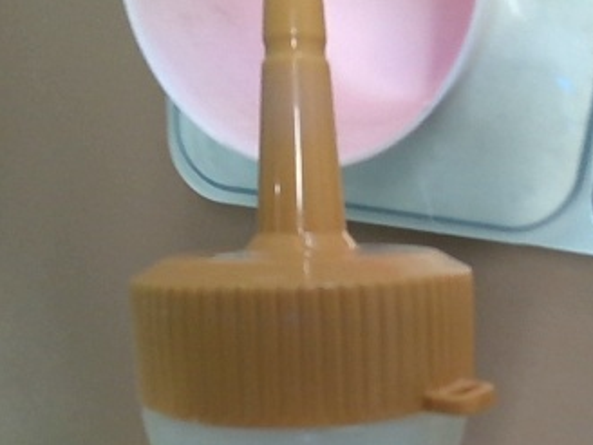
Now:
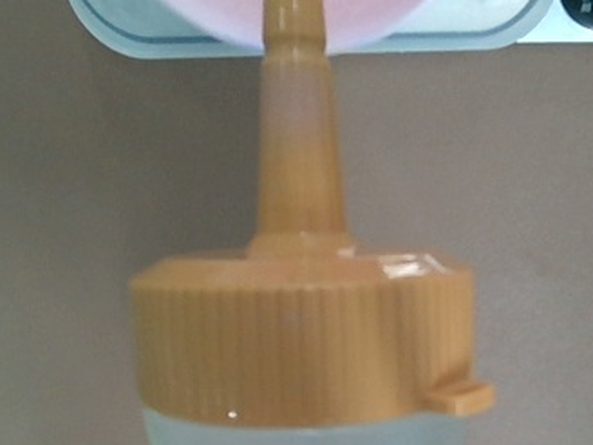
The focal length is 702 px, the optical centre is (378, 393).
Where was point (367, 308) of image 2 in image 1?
moved
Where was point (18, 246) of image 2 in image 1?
[88, 354]
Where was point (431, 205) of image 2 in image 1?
hidden
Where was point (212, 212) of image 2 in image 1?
hidden
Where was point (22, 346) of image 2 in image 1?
out of view
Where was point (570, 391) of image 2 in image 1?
out of view
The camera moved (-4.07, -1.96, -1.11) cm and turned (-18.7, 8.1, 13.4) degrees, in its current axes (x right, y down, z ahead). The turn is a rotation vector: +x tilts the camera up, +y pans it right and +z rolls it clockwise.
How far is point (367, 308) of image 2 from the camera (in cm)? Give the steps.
In image 1: it moved, so can't triangulate
Depth by eye ≈ 8.5 cm
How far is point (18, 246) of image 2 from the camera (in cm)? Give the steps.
In image 1: (88, 354)
Lens distortion: small
Corrected for the turn = (88, 354) rotated by (18.7, -8.1, -13.4) degrees = (-89, 194)
Parallax in x = -89 − 18 = -107 px
Pixels from centre = -89 − 378 = -467 px
Depth = (focal length × move right − pixels from centre × move ahead) ÷ parallax = (702 × (-4.07) − (-467) × (-1.11)) ÷ (-107) = (-2857.14 − 518.37) ÷ (-107) = -3375.51 ÷ (-107) = 31.5 cm
